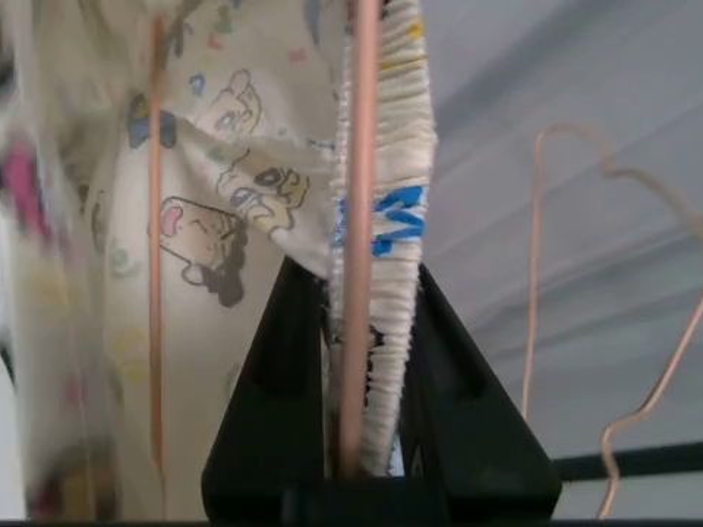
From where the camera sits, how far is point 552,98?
94.6 centimetres

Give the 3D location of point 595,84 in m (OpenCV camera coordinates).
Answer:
(0.441, -0.327, 0.899)

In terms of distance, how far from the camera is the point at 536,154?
3.271ft

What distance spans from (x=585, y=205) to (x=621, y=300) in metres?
0.196

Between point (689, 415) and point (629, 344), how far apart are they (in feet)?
0.579

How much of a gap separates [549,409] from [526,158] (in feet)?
1.806

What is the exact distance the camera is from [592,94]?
2.977 feet

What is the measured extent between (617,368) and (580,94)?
53.3cm

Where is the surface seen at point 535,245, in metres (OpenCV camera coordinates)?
(0.387, -0.040, 1.046)

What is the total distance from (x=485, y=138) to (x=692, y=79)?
35.4cm

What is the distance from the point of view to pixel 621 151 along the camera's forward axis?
91.3cm

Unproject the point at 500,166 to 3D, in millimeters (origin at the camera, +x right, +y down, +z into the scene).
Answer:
(314, -209, 1046)

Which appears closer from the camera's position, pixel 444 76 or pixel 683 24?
pixel 683 24

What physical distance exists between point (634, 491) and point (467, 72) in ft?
3.121

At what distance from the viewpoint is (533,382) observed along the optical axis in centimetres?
107.8

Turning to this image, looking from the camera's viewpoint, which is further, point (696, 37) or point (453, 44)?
point (453, 44)

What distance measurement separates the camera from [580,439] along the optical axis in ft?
3.582

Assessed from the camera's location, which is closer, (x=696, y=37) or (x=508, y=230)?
(x=696, y=37)

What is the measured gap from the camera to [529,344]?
1.051m

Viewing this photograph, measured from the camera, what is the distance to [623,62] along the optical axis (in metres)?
0.862

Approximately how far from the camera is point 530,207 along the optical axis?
41.05 inches
